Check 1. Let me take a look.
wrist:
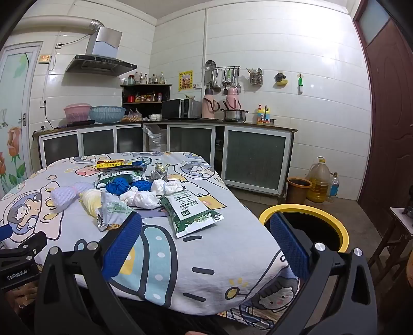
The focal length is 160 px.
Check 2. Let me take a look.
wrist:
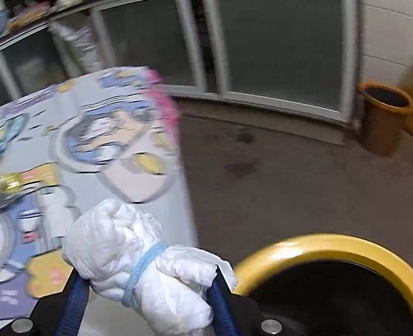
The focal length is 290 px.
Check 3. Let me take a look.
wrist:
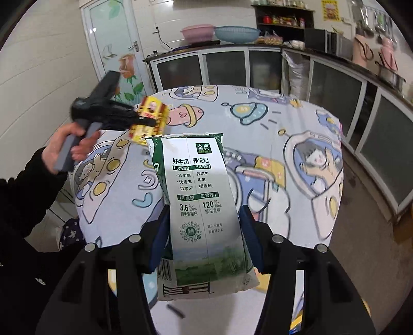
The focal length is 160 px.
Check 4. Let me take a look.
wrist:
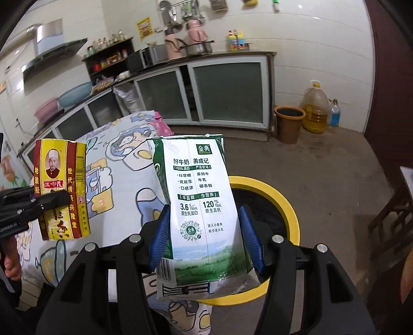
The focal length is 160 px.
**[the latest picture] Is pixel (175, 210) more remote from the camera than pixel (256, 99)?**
No

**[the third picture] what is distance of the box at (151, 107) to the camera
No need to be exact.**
About 34 centimeters

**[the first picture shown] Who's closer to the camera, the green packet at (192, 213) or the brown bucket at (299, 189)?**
The green packet

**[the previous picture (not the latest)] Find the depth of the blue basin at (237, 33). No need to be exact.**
About 116 centimeters

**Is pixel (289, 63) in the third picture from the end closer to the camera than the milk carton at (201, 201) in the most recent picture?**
No

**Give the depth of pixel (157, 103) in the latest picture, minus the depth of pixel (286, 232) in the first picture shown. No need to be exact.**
145 centimeters

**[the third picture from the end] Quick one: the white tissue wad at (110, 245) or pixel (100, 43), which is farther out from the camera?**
Pixel (100, 43)

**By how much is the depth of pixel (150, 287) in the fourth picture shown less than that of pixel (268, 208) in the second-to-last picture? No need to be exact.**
8 centimeters

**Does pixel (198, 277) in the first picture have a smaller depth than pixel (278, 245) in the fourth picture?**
No

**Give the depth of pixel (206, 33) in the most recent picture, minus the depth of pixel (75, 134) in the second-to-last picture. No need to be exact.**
103 centimeters

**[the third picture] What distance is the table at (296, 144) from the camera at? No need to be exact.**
About 36 centimeters

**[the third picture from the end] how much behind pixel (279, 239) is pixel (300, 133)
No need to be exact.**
About 41 centimeters

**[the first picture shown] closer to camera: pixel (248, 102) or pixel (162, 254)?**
Pixel (162, 254)

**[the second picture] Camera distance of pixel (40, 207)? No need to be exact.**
About 31 centimeters

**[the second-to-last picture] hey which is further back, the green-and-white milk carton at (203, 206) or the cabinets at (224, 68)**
The cabinets

